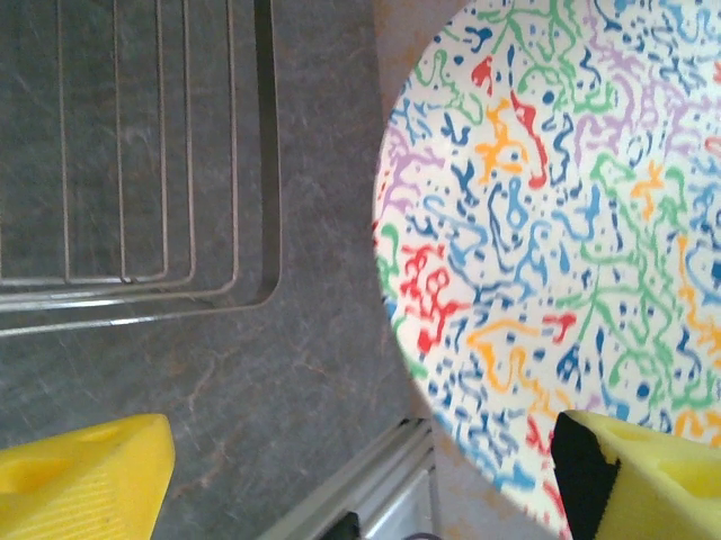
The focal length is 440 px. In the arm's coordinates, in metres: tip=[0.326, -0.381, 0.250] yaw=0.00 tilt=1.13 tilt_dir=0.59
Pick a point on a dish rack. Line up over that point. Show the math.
Dish rack: pixel (141, 171)
Spot straight below the gripper: left of the image
Gap right in the image ~ 0.093 m
Gap up in the image ~ 0.119 m
Image right, in the arm's axes = (cos(yaw), sin(yaw)) = (cos(0.00), sin(0.00)) = (1.000, 0.000)
Image up, in the arm's axes = (-sin(yaw), cos(yaw)) = (0.000, 1.000)
Move = gap right * image right + gap up * image up = 0.093 * (1.000, 0.000) + 0.119 * (0.000, 1.000) = (0.093, 0.119) m
Goal = tip + move = (0.326, -0.381) + (0.093, 0.119) = (0.419, -0.262) m
Distance to move = sqrt(0.093**2 + 0.119**2) = 0.151 m
Already lined up (within 0.02 m)? 0.151 >= 0.02, so no
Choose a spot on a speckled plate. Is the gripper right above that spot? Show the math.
Speckled plate: pixel (546, 219)
Spot straight below the gripper: left of the image
Gap right in the image ~ 0.106 m
Gap up in the image ~ 0.059 m
Image right, in the arm's axes = (cos(yaw), sin(yaw)) = (cos(0.00), sin(0.00)) = (1.000, 0.000)
Image up, in the arm's axes = (-sin(yaw), cos(yaw)) = (0.000, 1.000)
Move = gap right * image right + gap up * image up = 0.106 * (1.000, 0.000) + 0.059 * (0.000, 1.000) = (0.106, 0.059) m
Goal = tip + move = (0.326, -0.381) + (0.106, 0.059) = (0.432, -0.322) m
Distance to move = sqrt(0.106**2 + 0.059**2) = 0.121 m
Lined up (within 0.02 m)? 0.121 >= 0.02, so no
